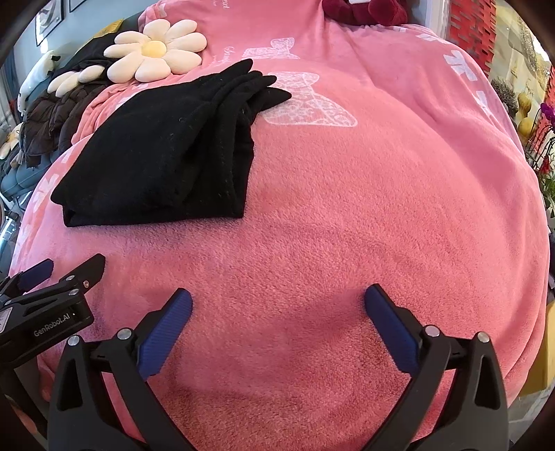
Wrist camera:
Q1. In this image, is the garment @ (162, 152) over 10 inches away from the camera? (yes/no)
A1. no

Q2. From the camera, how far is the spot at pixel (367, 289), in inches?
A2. Maybe 4.2 inches.

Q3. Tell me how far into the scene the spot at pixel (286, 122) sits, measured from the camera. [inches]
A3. Somewhere near 7.9 inches.

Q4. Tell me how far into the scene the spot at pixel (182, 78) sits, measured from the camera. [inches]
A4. Somewhere near 20.4 inches.

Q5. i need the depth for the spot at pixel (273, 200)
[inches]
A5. Close to 5.7 inches.

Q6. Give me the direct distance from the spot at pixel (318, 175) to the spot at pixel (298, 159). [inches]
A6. Somewhere around 0.9 inches.

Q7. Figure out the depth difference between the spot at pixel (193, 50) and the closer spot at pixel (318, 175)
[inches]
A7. Around 20.6 inches, I think.

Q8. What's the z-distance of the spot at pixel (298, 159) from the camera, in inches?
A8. Around 6.6 inches.

